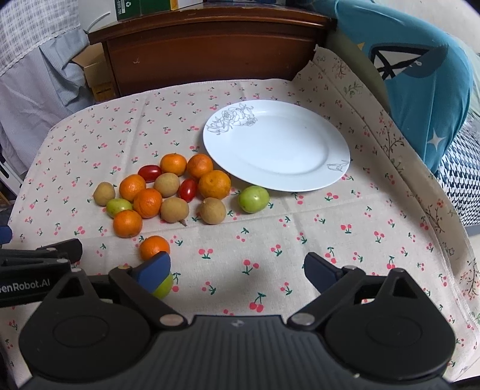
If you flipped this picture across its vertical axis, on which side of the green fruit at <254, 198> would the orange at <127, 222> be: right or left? Right
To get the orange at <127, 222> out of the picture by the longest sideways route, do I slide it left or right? Right
